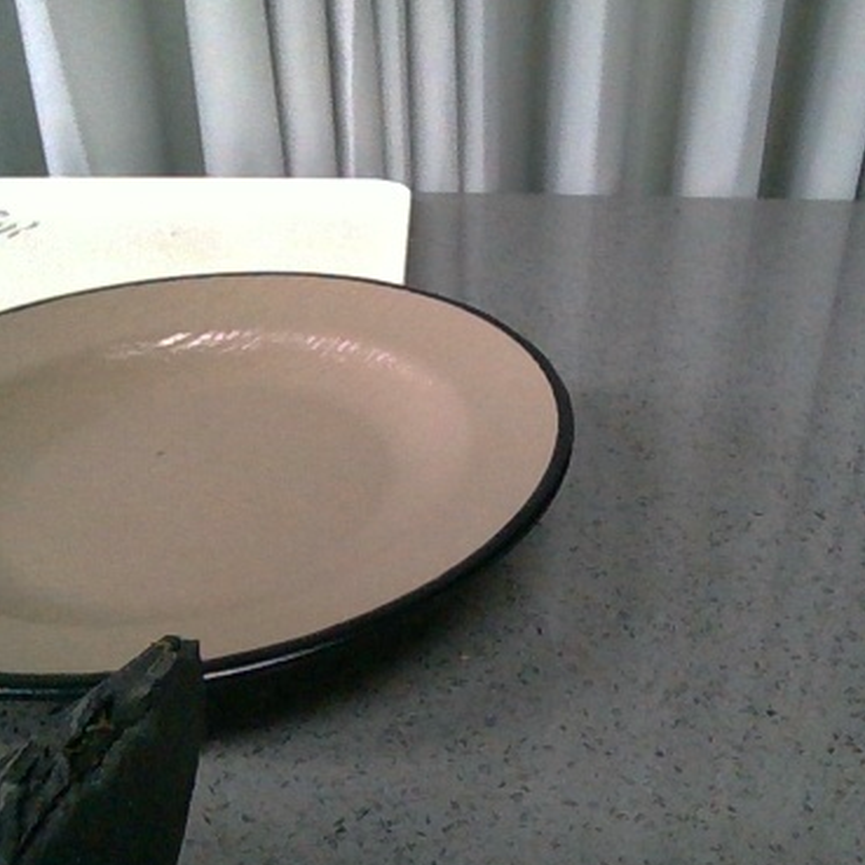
In the photo, the plate located at (x=237, y=462) is found to the left of the gripper.
